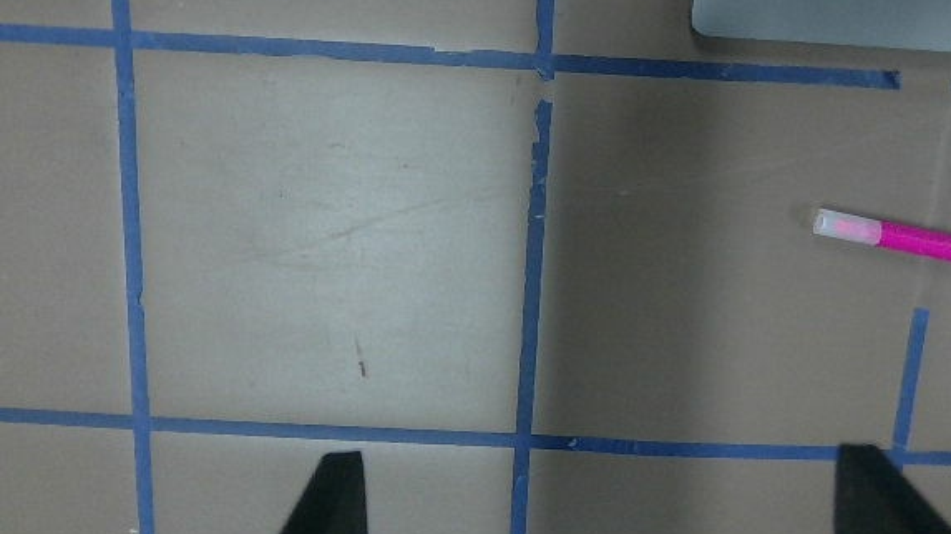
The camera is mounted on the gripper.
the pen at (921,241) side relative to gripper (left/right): right
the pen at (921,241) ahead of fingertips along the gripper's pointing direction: 11.6 inches
